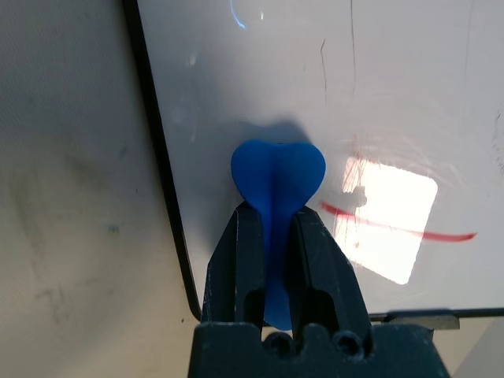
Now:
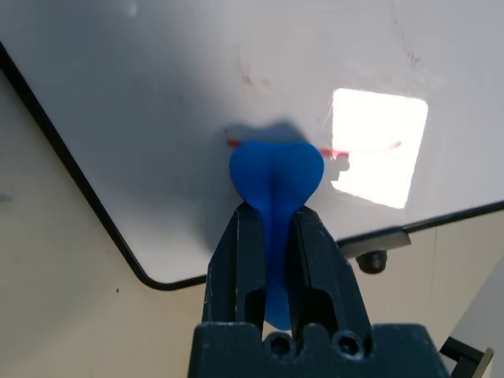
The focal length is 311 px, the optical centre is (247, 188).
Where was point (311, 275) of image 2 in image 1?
on the gripper
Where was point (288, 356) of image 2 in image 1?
on the gripper
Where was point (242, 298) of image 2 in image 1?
on the gripper
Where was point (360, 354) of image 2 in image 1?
on the gripper
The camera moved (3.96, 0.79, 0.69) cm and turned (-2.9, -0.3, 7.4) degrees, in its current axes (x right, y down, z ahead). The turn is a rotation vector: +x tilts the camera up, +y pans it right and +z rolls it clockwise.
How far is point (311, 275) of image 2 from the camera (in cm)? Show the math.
Match in image 1: it moves with the camera, so can't triangulate
Depth: about 8.4 cm
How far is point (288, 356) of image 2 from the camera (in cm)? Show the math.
Match in image 1: it moves with the camera, so can't triangulate
Depth: about 6.2 cm
